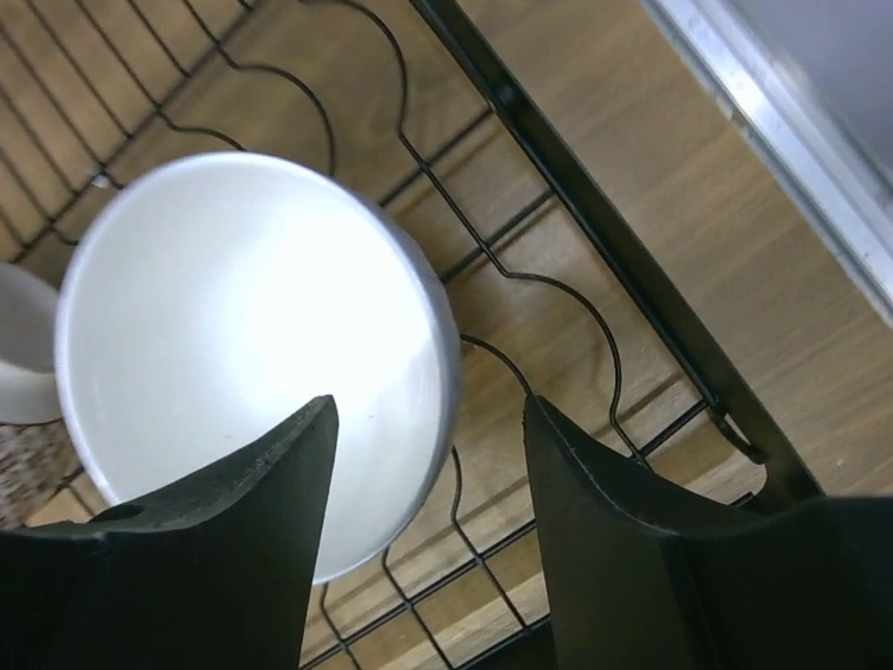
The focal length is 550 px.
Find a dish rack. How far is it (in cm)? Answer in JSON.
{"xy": [60, 205], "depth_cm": 25.6}
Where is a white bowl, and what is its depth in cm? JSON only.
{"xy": [237, 289], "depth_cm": 17.7}
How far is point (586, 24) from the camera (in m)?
0.201
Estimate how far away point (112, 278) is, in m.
0.156
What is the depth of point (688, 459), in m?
0.207
